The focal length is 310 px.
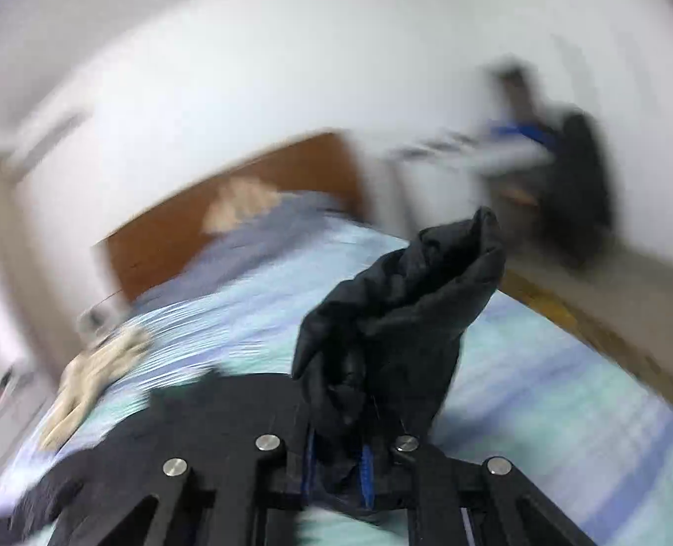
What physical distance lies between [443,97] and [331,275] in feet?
5.75

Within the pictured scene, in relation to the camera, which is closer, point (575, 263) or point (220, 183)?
point (575, 263)

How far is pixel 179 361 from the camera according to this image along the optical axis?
760mm

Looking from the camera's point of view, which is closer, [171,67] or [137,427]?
[137,427]

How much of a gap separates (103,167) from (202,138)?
0.79 m

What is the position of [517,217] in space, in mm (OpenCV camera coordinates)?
(1141, -375, 1649)

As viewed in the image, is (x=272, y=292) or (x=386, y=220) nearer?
(x=272, y=292)

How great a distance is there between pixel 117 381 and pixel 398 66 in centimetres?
236.1

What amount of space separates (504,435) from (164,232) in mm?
1920

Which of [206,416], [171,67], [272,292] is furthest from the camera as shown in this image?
[171,67]

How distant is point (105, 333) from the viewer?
1.70 metres

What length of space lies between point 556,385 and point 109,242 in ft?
7.52

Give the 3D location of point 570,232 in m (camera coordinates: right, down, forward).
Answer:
(1.148, -0.231, 1.153)

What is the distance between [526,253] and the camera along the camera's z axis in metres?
1.76

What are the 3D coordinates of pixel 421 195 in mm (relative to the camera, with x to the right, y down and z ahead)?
(448, -419, 1535)

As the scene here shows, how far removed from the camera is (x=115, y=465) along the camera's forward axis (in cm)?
35.0

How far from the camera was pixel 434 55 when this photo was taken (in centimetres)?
174.4

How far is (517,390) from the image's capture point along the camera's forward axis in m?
0.32

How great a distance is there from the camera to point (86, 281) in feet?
5.70

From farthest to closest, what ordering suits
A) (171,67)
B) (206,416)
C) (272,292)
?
(171,67) → (272,292) → (206,416)

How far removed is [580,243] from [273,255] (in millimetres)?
1534

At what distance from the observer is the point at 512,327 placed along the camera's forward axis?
463 millimetres

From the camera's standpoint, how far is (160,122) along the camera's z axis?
1584 mm
